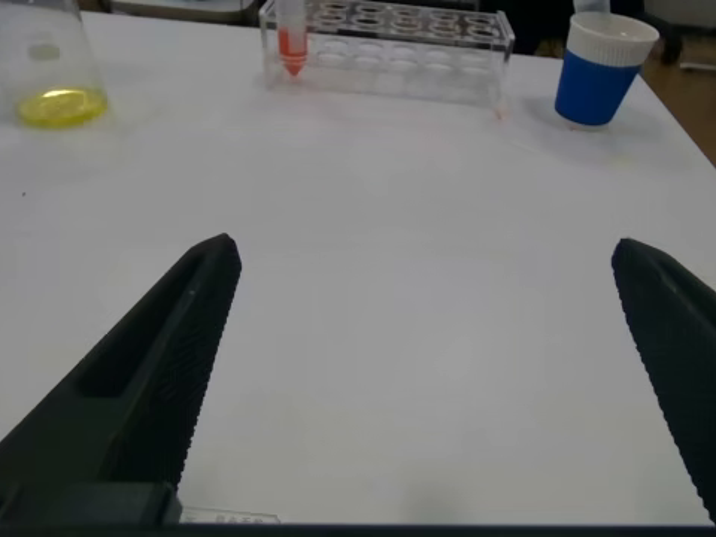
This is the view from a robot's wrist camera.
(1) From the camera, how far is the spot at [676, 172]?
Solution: The camera is 42.6 centimetres from the spot at [676, 172].
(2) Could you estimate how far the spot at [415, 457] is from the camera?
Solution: Maybe 22.9 centimetres.
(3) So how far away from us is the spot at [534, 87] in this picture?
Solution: I'd say 54.5 centimetres.
